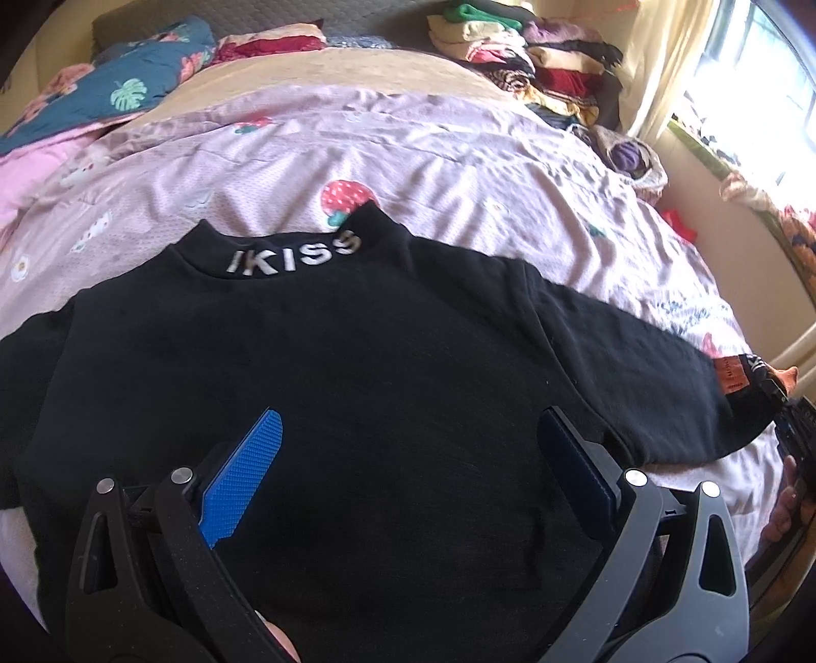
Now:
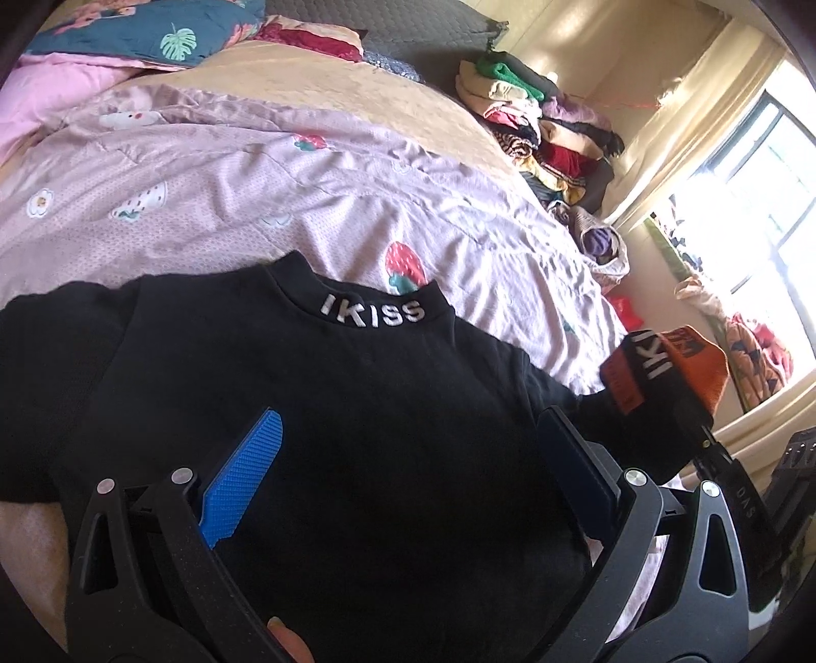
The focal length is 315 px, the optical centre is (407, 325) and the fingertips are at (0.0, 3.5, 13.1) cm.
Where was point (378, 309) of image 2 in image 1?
[294, 250]
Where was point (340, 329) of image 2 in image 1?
[246, 283]
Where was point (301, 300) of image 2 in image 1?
[207, 265]
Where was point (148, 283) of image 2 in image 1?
[82, 296]
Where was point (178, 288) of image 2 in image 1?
[104, 291]
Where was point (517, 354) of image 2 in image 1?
[516, 268]
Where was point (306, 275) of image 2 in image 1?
[213, 239]
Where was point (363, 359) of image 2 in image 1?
[270, 310]
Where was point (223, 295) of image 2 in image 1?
[137, 285]
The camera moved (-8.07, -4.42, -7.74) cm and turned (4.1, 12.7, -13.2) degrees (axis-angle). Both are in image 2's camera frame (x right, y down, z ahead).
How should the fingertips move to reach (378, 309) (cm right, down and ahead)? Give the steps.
Match in image 1: (294, 250)
Lens distortion: small
Without the rotation = (294, 250) rotated by (-4.1, -12.7, 13.2) degrees = (231, 233)
Parallax in x = 231 - 378 = -147 px
Pixels from centre = 231 - 407 = -176 px
Depth = (focal length × move right - pixels from centre × move ahead) / parallax = (315 × (-8.07) - (-176) × (-7.74)) / (-147) = (-2542.05 - 1362.24) / (-147) = -3904.29 / (-147) = 26.6 cm
Right of the camera = (x - centre x) × depth / focal length = (378 - 407) × 26.6 / 315 = -2.4 cm
Down from the camera = (y - centre y) × depth / focal length = (309 - 325) × 26.6 / 315 = -1.4 cm
From the fingertips = (right, down, depth) - fingertips = (-2.4, -1.4, 26.6) - (0.0, 3.5, 13.1) = (-2.4, -4.9, 13.5) cm
Would the fingertips close on that exact spot? no
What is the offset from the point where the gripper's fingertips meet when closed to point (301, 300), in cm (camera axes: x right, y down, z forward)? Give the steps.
Match in image 1: (207, 265)
Lens distortion: too large to triangulate
Depth ≈ 22.9 cm
Right of the camera ≈ -8.0 cm
Down from the camera ≈ -1.9 cm
From the fingertips = (right, down, depth) - fingertips = (-8.0, -1.9, 22.9) - (0.0, 3.5, 13.1) = (-8.0, -5.4, 9.8) cm
Would the fingertips close on that exact spot? no
